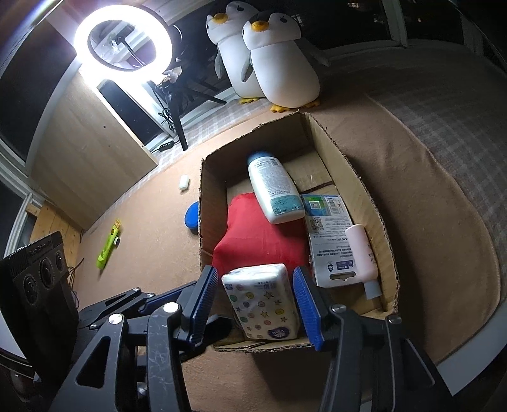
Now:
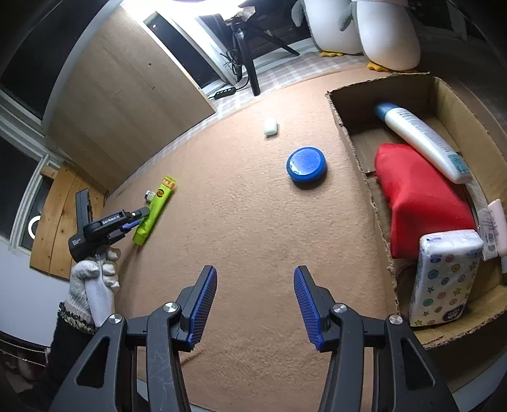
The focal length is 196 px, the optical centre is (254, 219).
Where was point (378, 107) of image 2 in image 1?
[248, 158]
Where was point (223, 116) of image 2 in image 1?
[161, 170]
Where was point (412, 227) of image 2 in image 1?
[225, 264]
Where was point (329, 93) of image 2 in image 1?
[203, 159]
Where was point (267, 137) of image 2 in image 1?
[181, 191]
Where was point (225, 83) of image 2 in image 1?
[168, 136]
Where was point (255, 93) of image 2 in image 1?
[183, 149]
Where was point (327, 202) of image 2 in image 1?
hidden
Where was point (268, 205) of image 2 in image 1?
[174, 246]
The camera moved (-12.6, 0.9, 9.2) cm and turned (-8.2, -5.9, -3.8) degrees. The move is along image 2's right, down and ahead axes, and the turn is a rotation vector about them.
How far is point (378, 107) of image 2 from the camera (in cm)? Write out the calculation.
Match in image 1: (248, 158)
Lens distortion: too large to triangulate
Depth by eye ≈ 17.6 cm
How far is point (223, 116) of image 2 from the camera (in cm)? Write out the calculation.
Match in image 1: (161, 170)
Lens distortion: too large to triangulate
Depth by eye ≈ 39.4 cm
